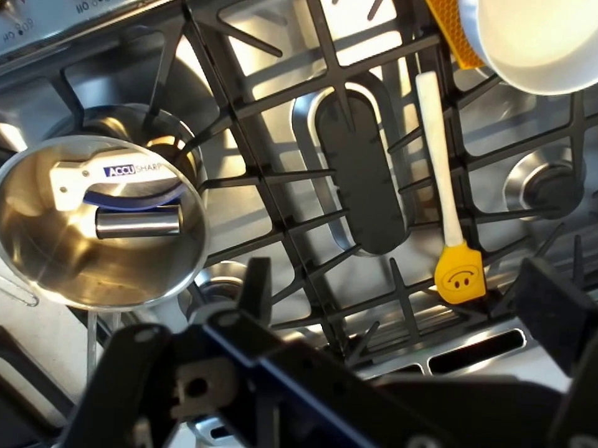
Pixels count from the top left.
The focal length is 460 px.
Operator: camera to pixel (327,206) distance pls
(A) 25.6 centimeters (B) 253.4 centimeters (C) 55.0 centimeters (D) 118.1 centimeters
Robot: C
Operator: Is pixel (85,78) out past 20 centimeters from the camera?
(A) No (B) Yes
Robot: B
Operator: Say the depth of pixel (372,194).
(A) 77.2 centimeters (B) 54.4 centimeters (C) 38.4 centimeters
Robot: B
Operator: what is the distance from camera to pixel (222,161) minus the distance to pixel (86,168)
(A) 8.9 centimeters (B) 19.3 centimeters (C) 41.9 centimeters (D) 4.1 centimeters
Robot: A
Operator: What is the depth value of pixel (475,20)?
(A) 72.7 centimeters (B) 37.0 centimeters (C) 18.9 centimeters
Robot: B
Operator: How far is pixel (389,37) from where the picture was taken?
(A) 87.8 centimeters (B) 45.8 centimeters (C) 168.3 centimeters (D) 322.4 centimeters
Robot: B
